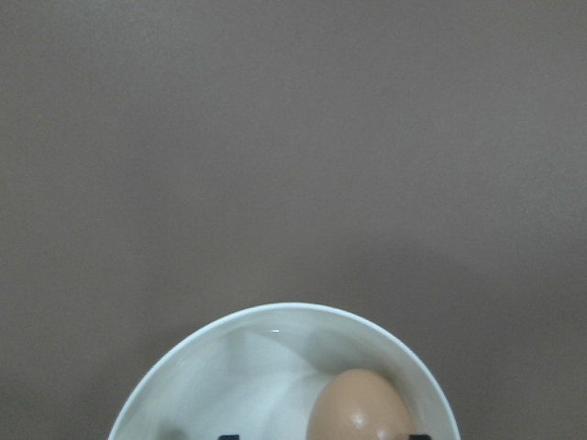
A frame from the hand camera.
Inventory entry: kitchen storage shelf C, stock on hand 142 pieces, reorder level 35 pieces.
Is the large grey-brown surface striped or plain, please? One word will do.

Plain

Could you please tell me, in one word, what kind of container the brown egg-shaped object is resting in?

Bowl

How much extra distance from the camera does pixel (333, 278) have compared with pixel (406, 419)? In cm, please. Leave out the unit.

3.6

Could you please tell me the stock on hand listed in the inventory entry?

The stock on hand is 142 pieces.

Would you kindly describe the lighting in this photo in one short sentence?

The lighting is rather dim and soft.

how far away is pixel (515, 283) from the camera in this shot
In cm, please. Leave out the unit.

20.7

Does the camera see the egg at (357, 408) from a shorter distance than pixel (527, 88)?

Yep

